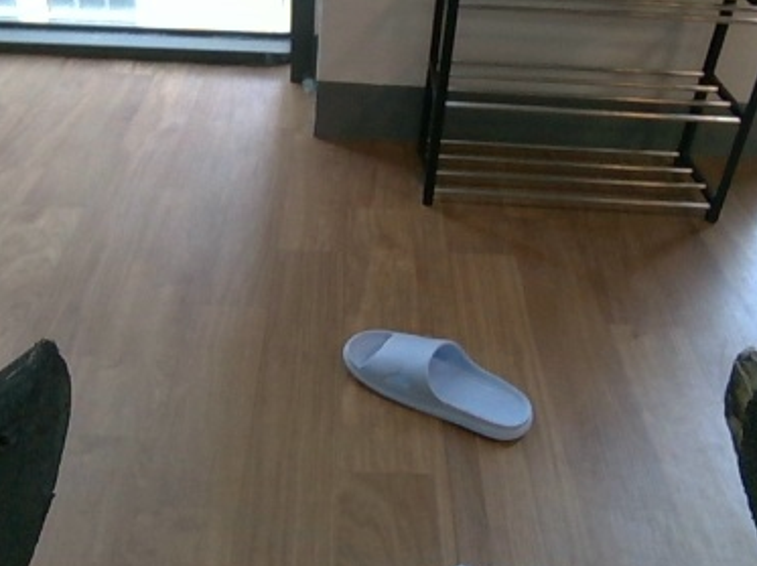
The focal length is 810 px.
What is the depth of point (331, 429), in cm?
82.2
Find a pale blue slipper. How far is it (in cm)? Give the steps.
Pixel: (429, 376)
Edge pixels: (348, 343), (532, 413)
Apparent size = sqrt((532 - 348)^2 + (413 - 343)^2) = 197 px
Physical size ≈ 20.4 cm
Distance = focal length * physical size / apparent size = 810 * 20.4 / 197 = 83.9 cm
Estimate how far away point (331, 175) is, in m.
1.241
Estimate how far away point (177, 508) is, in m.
0.738
